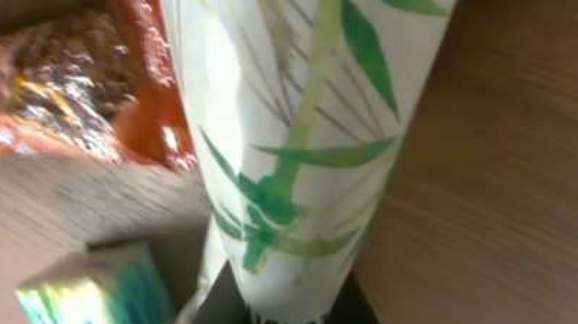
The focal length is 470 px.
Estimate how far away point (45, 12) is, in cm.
15.4
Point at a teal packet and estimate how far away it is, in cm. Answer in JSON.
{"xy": [95, 300], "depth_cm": 14.4}
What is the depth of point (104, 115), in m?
0.126
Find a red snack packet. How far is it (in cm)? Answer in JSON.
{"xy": [61, 88], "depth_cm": 13.2}
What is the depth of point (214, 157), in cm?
6.8
